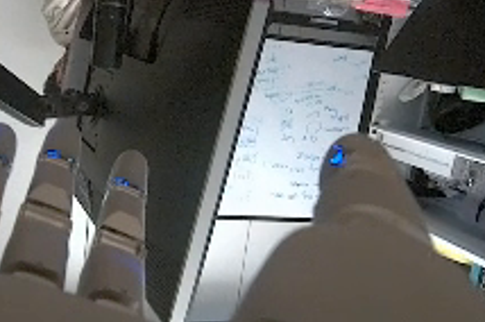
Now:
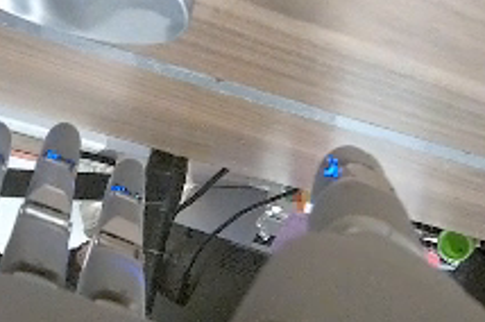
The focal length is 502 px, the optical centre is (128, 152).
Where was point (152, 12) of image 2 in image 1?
out of view
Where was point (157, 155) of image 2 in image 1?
out of view
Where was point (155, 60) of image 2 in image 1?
out of view
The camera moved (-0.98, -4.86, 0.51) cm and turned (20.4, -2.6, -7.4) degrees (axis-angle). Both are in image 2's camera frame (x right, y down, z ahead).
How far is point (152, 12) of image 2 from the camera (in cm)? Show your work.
Match in image 1: out of view, so can't triangulate
Estimated depth: about 14.0 cm
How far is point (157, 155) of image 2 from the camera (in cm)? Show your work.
Match in image 1: out of view, so can't triangulate
Estimated depth: about 56.0 cm
